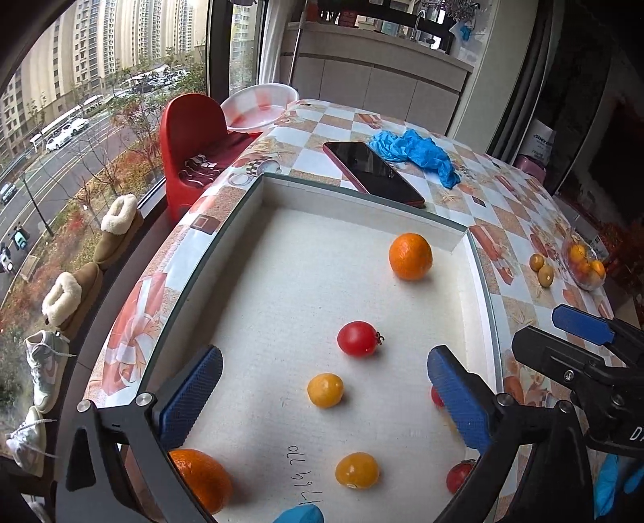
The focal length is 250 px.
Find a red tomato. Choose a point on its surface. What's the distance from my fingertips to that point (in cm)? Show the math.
Where the fingertips would meet: at (324, 340), depth: about 13.1 cm
Red tomato: at (358, 338), depth: about 14.4 cm
Forward = object depth - fingertip depth = 14.4 - 13.1 = 1.3 cm
Right of the fingertips: about 2.0 cm
Down from the fingertips: about 0.3 cm
Total distance = sqrt(forward^2 + right^2 + down^2) = sqrt(1.3^2 + 2.0^2 + 0.3^2) = 2.4 cm
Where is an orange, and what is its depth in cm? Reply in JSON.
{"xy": [410, 251], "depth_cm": 18.7}
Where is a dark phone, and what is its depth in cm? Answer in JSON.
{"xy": [367, 171], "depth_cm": 29.9}
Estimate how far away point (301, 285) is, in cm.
18.5
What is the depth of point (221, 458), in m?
0.104
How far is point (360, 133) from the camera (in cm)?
40.9
